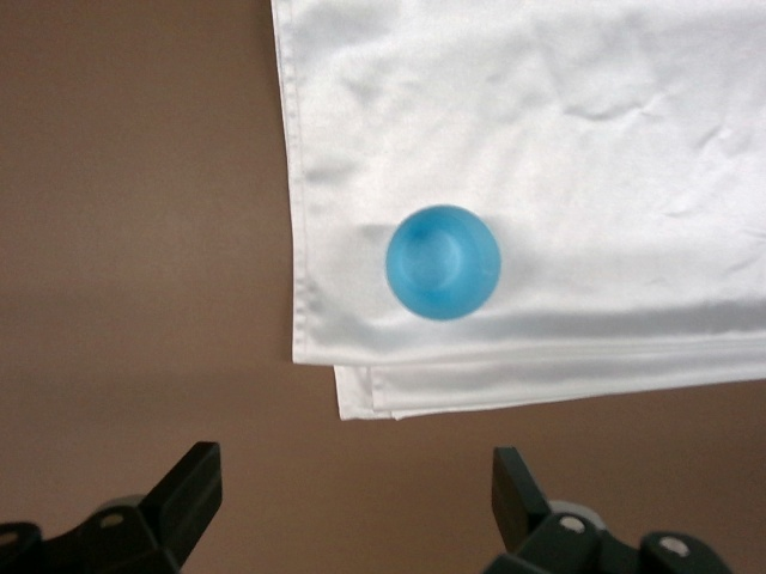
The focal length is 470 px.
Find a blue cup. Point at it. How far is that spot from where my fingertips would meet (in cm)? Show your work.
Where the fingertips would meet: at (357, 467), depth ≈ 16.4 cm
Blue cup: at (443, 257), depth ≈ 36.1 cm
Ahead = object depth - fingertip depth = 36.1 - 16.4 = 19.7 cm
Right of the fingertips ≈ 5.4 cm
Down from the fingertips ≈ -8.9 cm
Straight-line distance = sqrt(ahead^2 + right^2 + down^2) = sqrt(19.7^2 + 5.4^2 + (-8.9)^2) = 22.3 cm
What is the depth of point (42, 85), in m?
0.369
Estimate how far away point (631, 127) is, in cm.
37.5
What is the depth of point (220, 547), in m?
0.405
